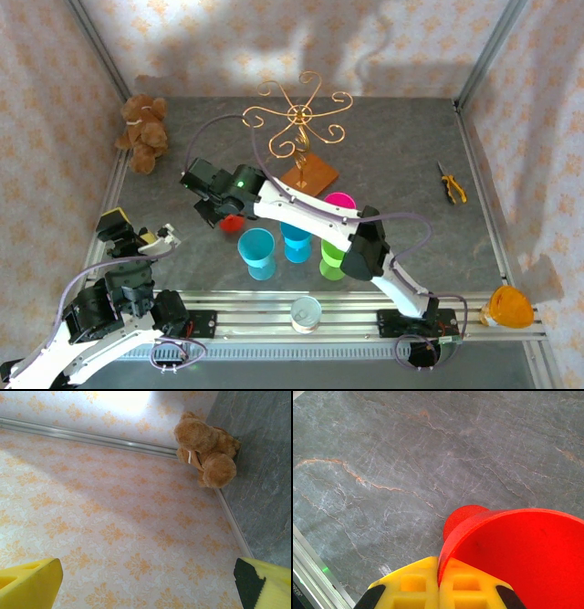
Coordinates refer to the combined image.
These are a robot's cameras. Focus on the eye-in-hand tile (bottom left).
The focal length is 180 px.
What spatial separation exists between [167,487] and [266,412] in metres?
0.31

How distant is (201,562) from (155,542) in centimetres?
11.5

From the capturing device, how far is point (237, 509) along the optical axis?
415 millimetres

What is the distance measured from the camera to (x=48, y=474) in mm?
510

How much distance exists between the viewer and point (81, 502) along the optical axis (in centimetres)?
46.0

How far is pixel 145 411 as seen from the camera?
0.62 m

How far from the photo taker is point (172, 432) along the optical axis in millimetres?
677

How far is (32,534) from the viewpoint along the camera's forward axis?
1.216 feet

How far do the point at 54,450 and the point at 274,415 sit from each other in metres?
0.61

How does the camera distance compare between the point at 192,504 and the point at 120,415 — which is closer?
the point at 192,504

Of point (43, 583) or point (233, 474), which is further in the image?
point (233, 474)

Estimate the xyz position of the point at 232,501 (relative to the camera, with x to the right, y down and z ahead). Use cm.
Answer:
(21.8, 0.3, 43.5)

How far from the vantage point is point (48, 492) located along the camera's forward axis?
1.509ft

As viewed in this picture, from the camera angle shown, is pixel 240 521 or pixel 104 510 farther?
pixel 104 510

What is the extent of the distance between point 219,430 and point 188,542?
0.923ft

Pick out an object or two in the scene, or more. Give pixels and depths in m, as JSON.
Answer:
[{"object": "teddy bear", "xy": [206, 450], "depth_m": 0.421}]

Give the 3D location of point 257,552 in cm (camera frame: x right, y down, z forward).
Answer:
(22.0, 9.9, 34.1)

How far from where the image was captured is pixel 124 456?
25.76 inches
